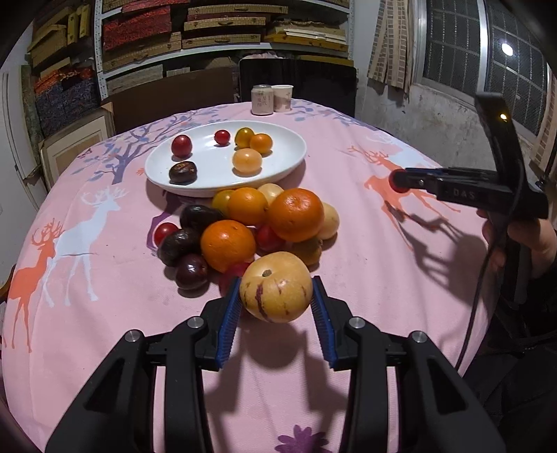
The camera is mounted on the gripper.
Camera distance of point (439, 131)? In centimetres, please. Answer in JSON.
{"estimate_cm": 102.7}

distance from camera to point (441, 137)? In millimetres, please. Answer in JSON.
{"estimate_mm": 1033}

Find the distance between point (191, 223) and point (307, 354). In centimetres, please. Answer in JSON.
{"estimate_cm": 14.5}

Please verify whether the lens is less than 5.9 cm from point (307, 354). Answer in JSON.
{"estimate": false}

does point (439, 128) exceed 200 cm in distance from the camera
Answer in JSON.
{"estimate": false}

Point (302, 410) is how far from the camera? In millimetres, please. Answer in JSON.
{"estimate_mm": 101}

